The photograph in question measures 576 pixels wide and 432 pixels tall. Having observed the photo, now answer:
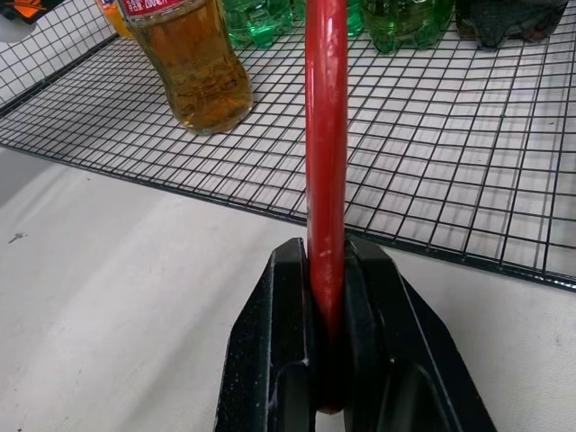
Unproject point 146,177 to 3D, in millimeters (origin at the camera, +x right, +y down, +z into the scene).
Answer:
(-91, -25, 232)

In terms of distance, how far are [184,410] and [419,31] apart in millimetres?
259

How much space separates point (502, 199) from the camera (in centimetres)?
15.5

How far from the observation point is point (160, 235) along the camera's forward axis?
191mm

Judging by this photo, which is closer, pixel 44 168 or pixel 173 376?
pixel 173 376

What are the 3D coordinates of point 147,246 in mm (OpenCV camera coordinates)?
(-73, 16, 189)

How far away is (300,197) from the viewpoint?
18.4cm

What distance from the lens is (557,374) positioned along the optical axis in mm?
108

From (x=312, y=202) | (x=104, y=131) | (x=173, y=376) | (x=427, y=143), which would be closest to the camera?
(x=312, y=202)

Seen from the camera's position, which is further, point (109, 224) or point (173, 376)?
point (109, 224)

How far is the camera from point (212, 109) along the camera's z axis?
0.232 m

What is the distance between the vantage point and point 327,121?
0.063m

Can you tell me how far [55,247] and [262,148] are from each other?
13.6 centimetres

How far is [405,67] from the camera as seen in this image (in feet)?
0.800

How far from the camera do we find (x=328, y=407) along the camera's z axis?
67 mm

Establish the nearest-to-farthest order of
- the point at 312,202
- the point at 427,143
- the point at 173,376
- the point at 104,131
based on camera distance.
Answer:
the point at 312,202 < the point at 173,376 < the point at 427,143 < the point at 104,131

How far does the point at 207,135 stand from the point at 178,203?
66 mm

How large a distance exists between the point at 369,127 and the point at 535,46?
12.1cm

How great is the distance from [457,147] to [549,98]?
0.195 feet

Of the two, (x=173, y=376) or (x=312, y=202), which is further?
(x=173, y=376)

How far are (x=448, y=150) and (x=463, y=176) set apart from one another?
20 millimetres

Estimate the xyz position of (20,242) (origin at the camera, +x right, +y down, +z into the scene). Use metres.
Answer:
(-0.165, 0.016, 0.219)

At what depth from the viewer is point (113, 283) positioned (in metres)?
0.178
